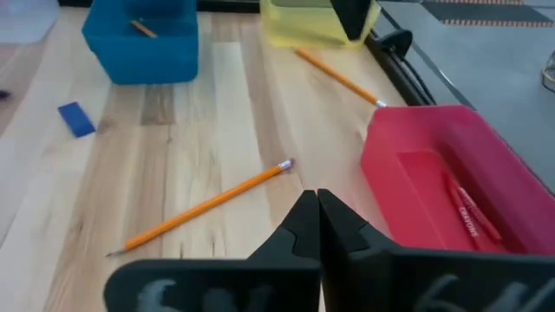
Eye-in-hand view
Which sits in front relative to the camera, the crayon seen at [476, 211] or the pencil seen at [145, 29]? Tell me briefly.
The crayon.

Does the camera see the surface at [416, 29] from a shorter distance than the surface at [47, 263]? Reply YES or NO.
NO

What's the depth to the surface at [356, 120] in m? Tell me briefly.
0.372 m.

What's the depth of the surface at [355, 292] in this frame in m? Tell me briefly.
About 0.061 m.

